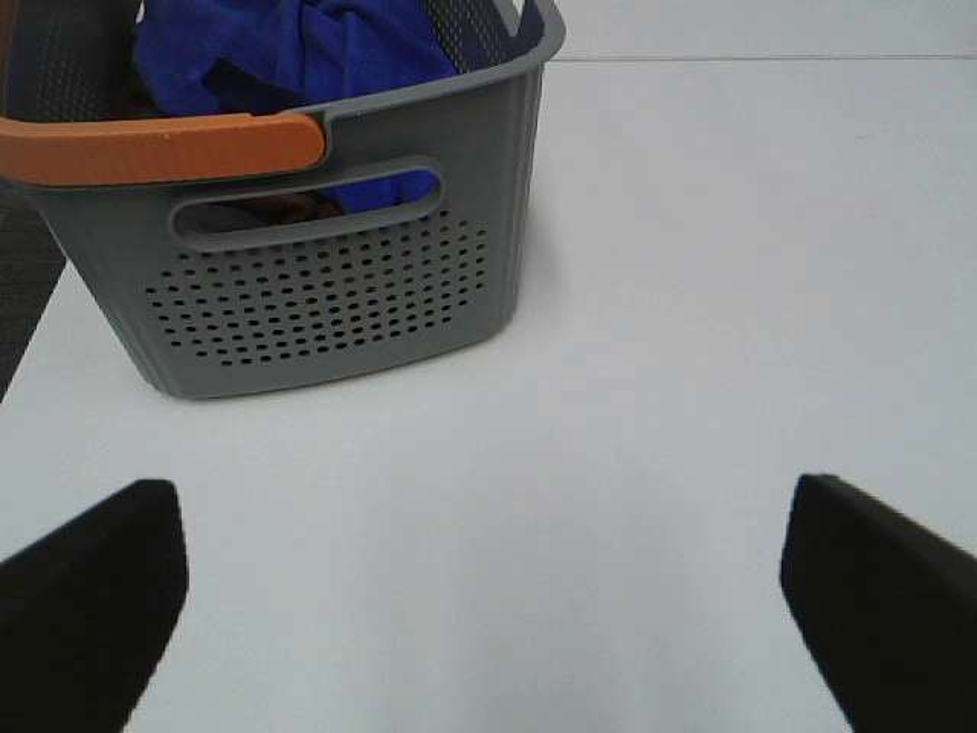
**Question:** Compute the x-y correction (gripper frame, no approach) needed to point the gripper at the orange handle at x=154, y=145. (in centimetres) No need to be exact.
**Answer:** Left 12 cm / up 4 cm

**Question:** The orange handle at x=154, y=145 — how far ahead of the fingertips along the approach axis? (in centimetres) No need to be exact.
**Answer:** 20 cm

